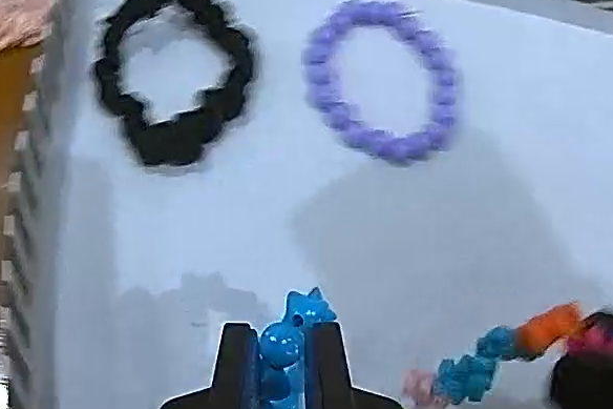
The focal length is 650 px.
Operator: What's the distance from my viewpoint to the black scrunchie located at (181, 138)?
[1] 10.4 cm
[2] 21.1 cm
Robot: [2]
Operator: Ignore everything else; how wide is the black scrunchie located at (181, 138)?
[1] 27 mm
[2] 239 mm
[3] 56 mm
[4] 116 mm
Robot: [3]
